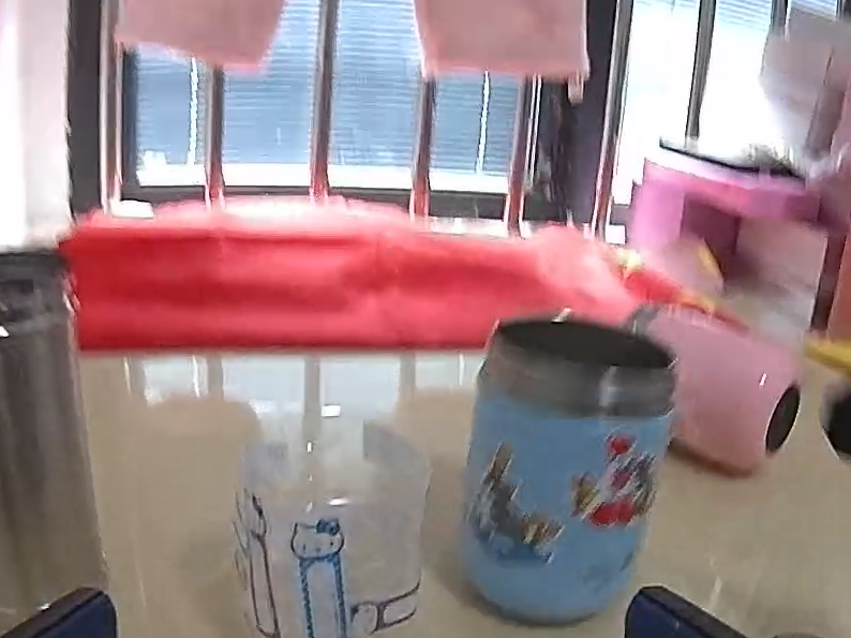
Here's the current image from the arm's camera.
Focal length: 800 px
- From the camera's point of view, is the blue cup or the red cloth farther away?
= red cloth
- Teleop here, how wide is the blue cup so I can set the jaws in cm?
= 7.7
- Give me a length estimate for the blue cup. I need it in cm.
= 12.9
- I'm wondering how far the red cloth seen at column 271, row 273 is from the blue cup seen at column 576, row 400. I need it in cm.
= 47.3
